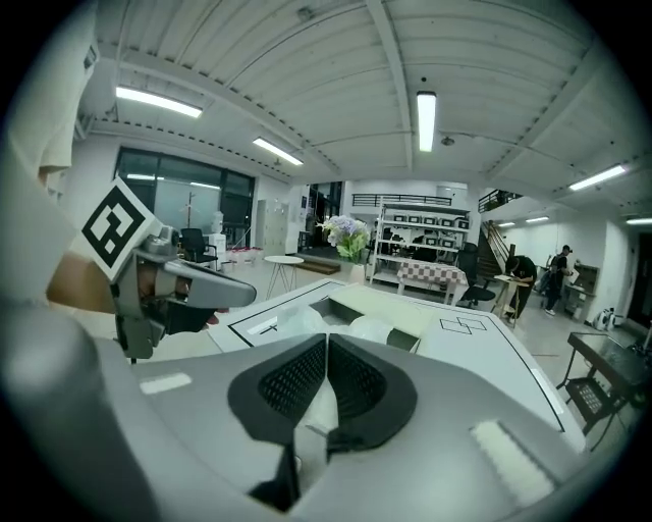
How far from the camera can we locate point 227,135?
219.9 cm

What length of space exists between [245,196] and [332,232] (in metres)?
4.527

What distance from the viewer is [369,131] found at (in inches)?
81.33

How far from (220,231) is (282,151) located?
7.276 feet

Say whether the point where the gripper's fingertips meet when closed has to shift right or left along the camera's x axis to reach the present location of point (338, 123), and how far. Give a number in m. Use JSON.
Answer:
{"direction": "right", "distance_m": 0.164}

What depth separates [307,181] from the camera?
438.9 centimetres

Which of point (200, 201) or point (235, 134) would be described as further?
point (200, 201)

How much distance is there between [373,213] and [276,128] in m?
3.744

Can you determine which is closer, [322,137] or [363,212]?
[322,137]

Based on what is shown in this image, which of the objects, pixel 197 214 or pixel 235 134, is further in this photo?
pixel 197 214

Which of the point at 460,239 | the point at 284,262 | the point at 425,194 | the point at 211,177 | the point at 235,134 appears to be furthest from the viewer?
the point at 425,194

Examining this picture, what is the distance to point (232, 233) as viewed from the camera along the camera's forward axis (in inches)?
150.70

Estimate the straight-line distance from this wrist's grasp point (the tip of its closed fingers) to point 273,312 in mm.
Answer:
350

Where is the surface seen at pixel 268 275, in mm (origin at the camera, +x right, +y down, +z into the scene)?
(-1284, 358, 3120)

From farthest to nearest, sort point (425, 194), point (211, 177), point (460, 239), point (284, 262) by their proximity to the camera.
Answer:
point (425, 194) → point (211, 177) → point (460, 239) → point (284, 262)

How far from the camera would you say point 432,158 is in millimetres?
2401

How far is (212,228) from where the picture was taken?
9.730 ft

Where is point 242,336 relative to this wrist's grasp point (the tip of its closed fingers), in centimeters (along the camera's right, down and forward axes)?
(-17.6, 11.3, 17.5)

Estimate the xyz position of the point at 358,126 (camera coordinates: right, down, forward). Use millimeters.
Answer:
(471, -2137, 2011)

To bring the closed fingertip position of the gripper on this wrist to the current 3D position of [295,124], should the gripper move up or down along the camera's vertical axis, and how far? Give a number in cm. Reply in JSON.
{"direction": "up", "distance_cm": 231.1}

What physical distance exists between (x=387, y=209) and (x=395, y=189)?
6.517 ft

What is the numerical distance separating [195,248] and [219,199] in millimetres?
1645

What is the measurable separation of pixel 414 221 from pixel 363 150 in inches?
71.86

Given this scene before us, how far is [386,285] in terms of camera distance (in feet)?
10.514

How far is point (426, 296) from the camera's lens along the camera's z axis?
256.3cm

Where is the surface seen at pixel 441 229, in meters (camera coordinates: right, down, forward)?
(2.266, -0.584, 2.658)

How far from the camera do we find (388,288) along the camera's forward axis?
3101 millimetres
